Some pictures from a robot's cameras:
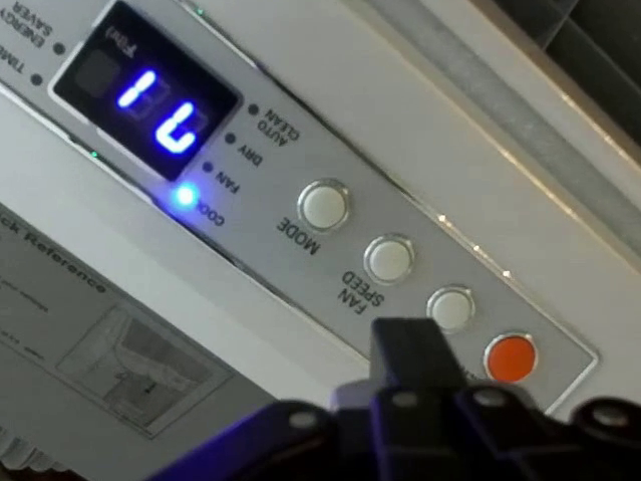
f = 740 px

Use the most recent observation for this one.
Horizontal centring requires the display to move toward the right.
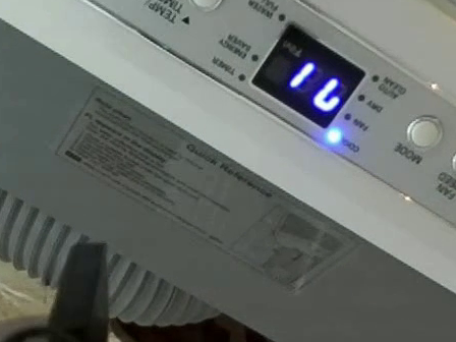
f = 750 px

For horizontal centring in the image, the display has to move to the left.
